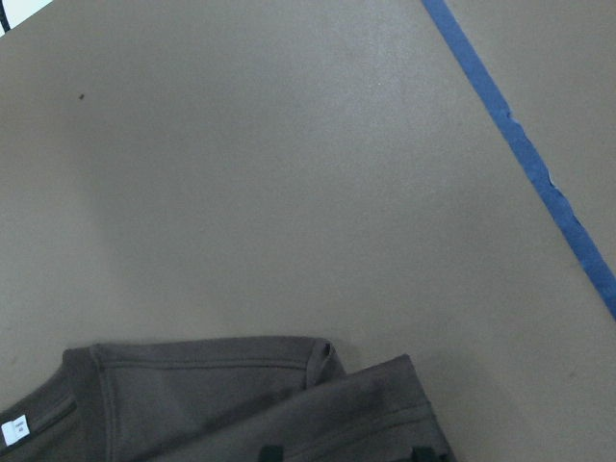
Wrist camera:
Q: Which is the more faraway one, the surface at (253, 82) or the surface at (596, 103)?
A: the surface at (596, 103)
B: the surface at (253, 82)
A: B: the surface at (253, 82)
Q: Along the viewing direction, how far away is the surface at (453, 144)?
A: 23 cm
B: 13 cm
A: A: 23 cm
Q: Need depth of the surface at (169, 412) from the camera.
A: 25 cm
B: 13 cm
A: A: 25 cm
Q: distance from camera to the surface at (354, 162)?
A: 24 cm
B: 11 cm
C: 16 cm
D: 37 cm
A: A: 24 cm
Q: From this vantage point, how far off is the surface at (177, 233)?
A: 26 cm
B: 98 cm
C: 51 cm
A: A: 26 cm
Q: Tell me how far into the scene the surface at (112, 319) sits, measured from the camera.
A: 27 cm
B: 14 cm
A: A: 27 cm
